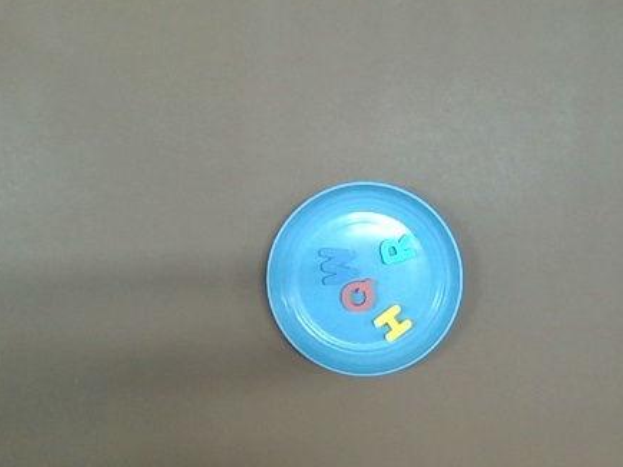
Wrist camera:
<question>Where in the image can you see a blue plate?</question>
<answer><295, 318></answer>
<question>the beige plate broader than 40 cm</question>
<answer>not visible</answer>
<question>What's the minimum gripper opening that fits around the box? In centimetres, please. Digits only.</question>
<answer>not in view</answer>
